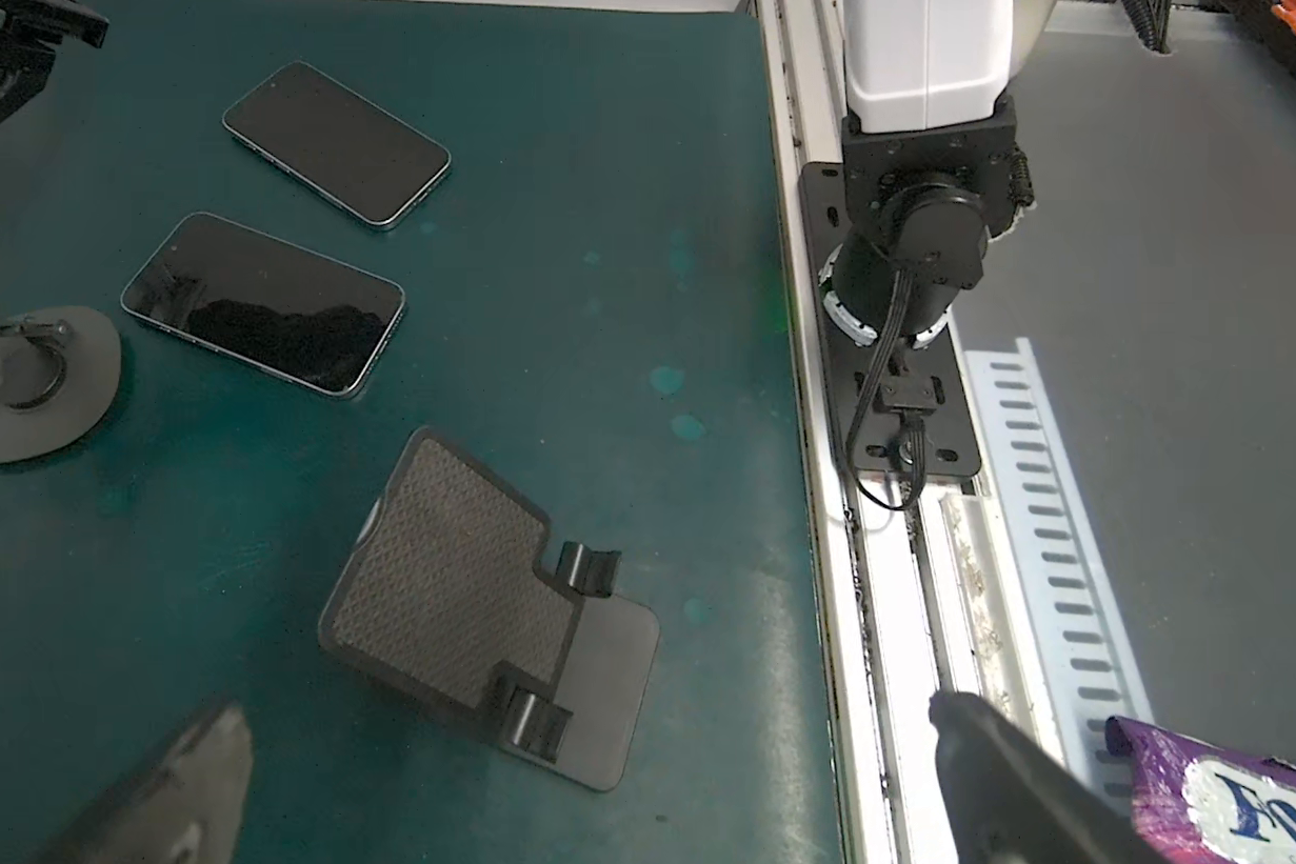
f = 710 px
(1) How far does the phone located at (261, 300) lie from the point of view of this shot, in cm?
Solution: The phone located at (261, 300) sits about 39.4 centimeters away.
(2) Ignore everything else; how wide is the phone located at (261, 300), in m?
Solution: It measures about 0.071 meters.
